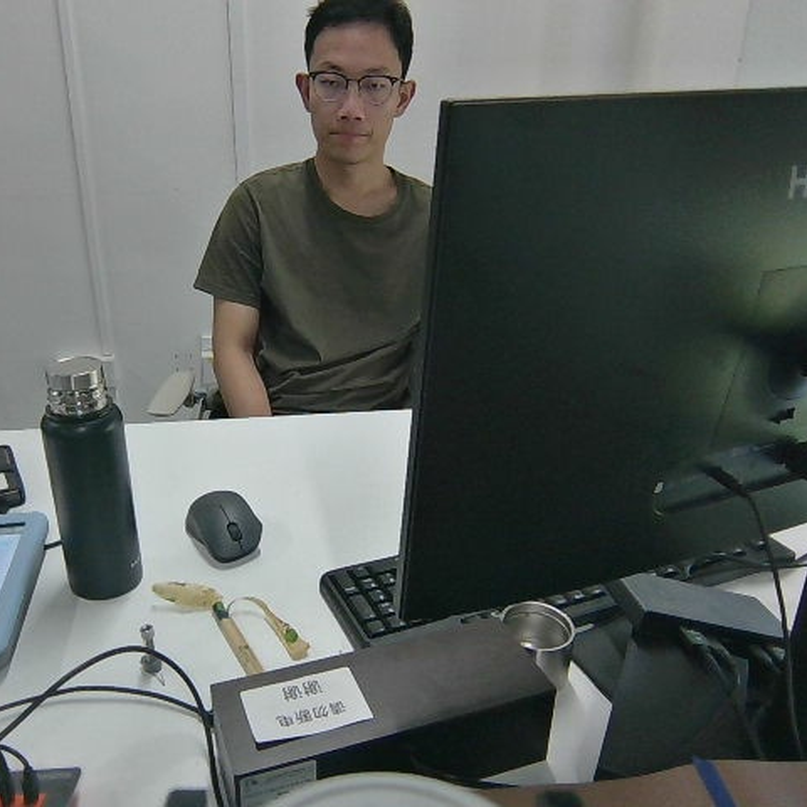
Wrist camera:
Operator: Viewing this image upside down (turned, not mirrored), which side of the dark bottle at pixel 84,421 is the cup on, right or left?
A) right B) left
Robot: B
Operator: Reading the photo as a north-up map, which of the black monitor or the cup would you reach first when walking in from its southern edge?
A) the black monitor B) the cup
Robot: B
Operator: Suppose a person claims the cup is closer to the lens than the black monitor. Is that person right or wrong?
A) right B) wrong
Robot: B
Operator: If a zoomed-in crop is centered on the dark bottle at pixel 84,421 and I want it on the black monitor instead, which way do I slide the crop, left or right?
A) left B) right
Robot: B
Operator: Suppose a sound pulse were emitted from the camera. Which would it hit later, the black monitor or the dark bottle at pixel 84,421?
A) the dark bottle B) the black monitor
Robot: A
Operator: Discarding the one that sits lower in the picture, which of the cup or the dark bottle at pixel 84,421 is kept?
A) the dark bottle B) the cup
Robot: A
